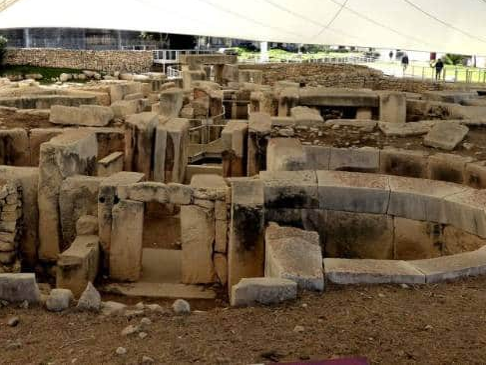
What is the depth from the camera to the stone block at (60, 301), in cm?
484.8
